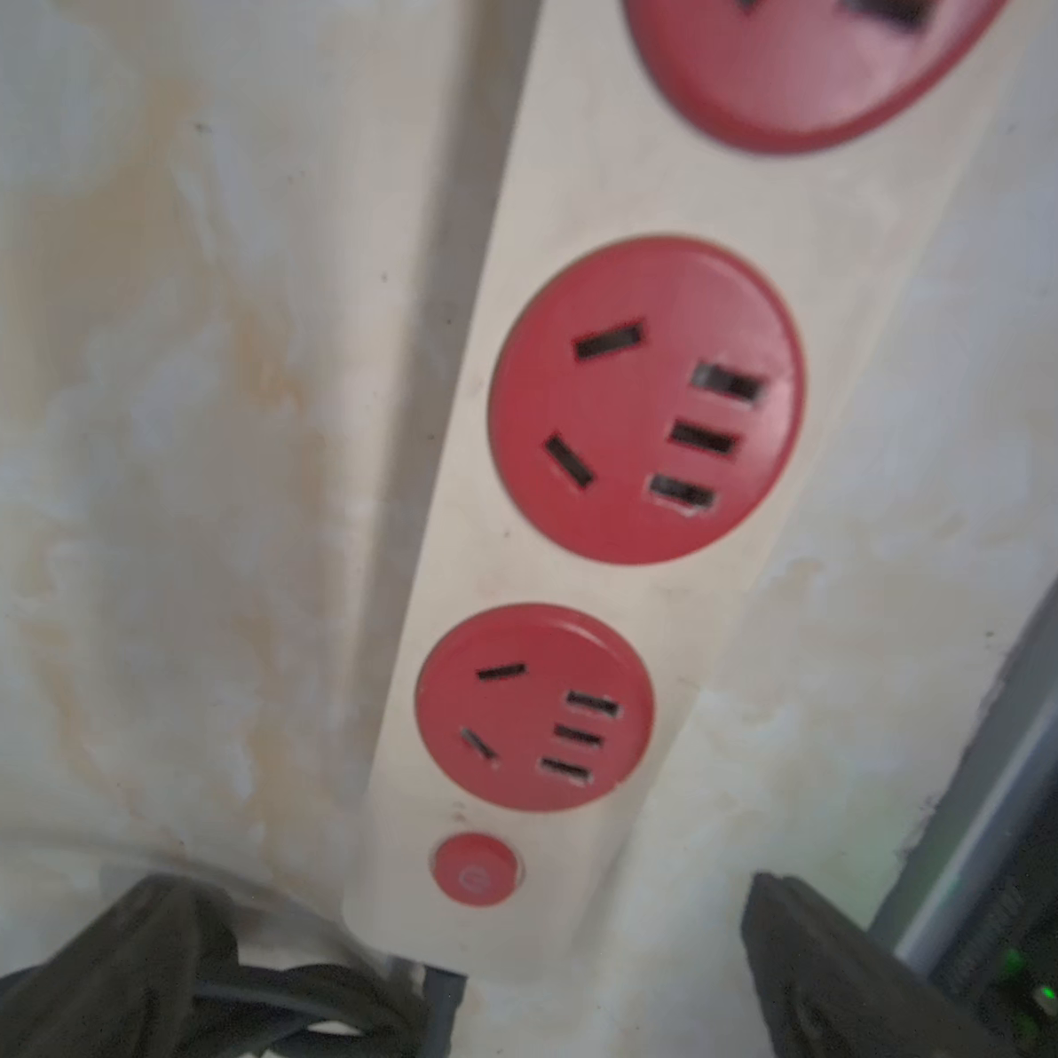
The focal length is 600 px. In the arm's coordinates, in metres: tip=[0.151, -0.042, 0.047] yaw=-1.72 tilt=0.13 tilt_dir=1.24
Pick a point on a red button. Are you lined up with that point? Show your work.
Red button: pixel (475, 870)
Where the gripper would land: (455, 836)
Error right in the image: about 0.004 m
Error up in the image: about -0.006 m
Image right, in the arm's axes = (cos(yaw), sin(yaw)) = (cos(-1.72), sin(-1.72)) = (-0.149, -0.989)
Image up, in the arm's axes = (-sin(yaw), cos(yaw)) = (0.989, -0.149)
Move = error right * image right + error up * image up = 0.004 * (-0.149, -0.989) + (-0.006) * (0.989, -0.149) = (-0.007, -0.003) m
Goal = tip + move = (0.151, -0.042) + (-0.007, -0.003) = (0.144, -0.045) m
Distance to move = sqrt((-0.007)^2 + (-0.003)^2) = 0.008 m
Lined up (within 0.02 m)? 0.008 < 0.02, so yes
